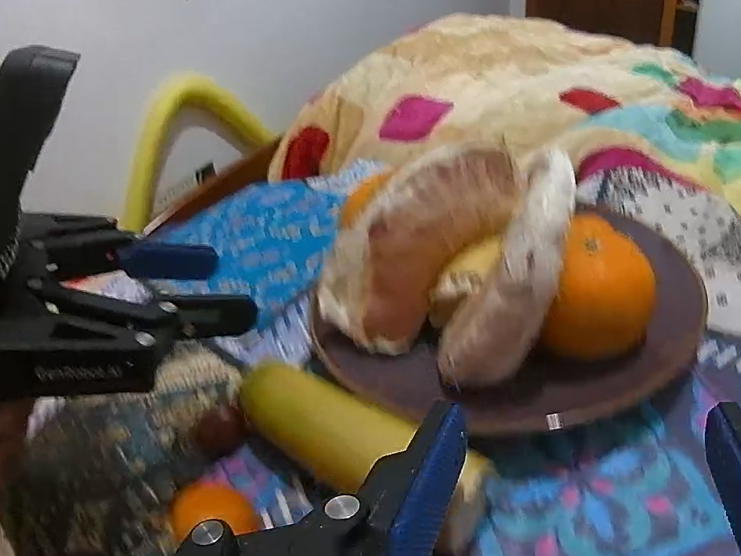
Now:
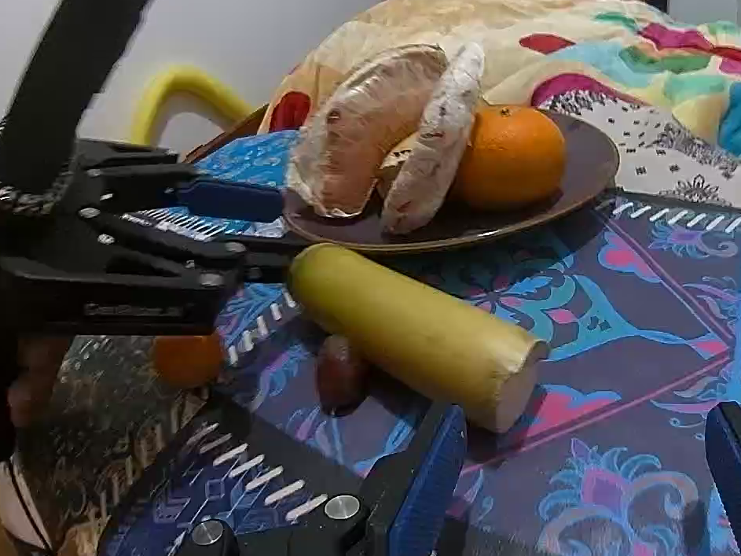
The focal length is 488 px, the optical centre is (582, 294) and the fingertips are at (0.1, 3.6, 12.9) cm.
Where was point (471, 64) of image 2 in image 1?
[560, 191]
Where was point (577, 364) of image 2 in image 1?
out of view
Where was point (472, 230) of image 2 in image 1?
[550, 388]
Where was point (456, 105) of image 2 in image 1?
[548, 253]
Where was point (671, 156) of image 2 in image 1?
out of view
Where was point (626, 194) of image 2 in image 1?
[709, 333]
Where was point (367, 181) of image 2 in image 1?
[417, 307]
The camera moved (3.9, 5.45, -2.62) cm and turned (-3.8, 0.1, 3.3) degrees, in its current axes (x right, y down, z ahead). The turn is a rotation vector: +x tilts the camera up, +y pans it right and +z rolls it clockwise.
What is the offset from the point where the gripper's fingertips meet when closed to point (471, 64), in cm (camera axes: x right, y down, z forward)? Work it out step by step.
Match in image 1: (560, 191)
Lens distortion: too large to triangulate
Depth by eye ≈ 19.7 cm
Right of the camera ≈ -4.9 cm
Down from the camera ≈ -10.3 cm
From the fingertips = (right, down, depth) − fingertips = (-4.9, -10.3, 19.7) − (0.1, 3.6, 12.9) = (-5.0, -13.9, 6.8) cm
Between the fingers? no
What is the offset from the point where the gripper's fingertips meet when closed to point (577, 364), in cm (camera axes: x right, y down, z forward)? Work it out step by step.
Match in image 1: out of view, so can't triangulate
Depth by eye ≈ 17.2 cm
Right of the camera = (x − centre x) × depth ÷ focal length = (577 − 582) × 17.2 ÷ 488 = -0.2 cm
Down from the camera = (y − centre y) × depth ÷ focal length = (364 − 294) × 17.2 ÷ 488 = 2.5 cm
From the fingertips = (right, down, depth) − fingertips = (-0.2, 2.5, 17.2) − (0.1, 3.6, 12.9) = (-0.3, -1.1, 4.3) cm
Between the fingers? no
